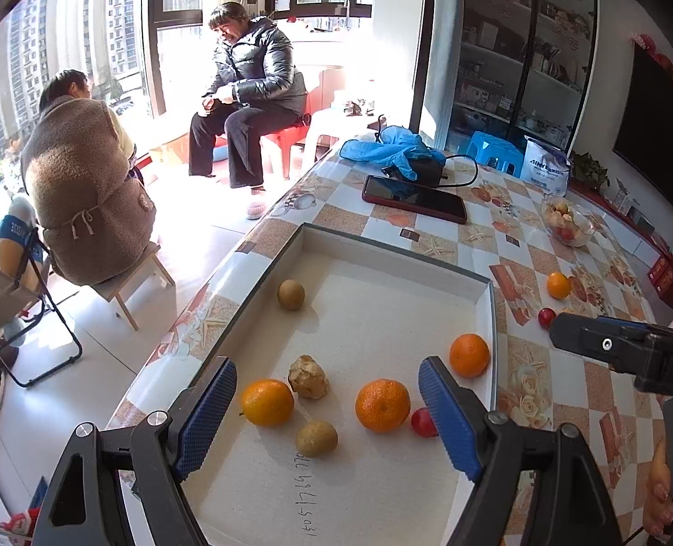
Query: please estimate depth for point [317, 442]
Use centimeters.
Result: 15.2cm
Query: Between point [148, 222] and point [194, 232], how much farther out is the latter? Use centimeters.
Result: 44.0cm
Query: How much is the distance from point [336, 407] to point [439, 396]? Use centimeters.
Result: 11.8cm
Query: Tell me if point [271, 216] is nearer to the camera than 21cm.
Result: No
Query: How far does point [336, 407] lie from the point of view of this shot? Use centimeters.
Result: 19.1cm
Query: Tell me if point [439, 396] is nearer to the camera than 5cm.
Result: No
Query: Not the pixel distance, the real one: how far is point [317, 442] from point [153, 110]? Use centimeters.
Result: 208.4cm
Query: What distance is point [153, 110] from the camera at? Use centimeters.
Result: 135.5cm
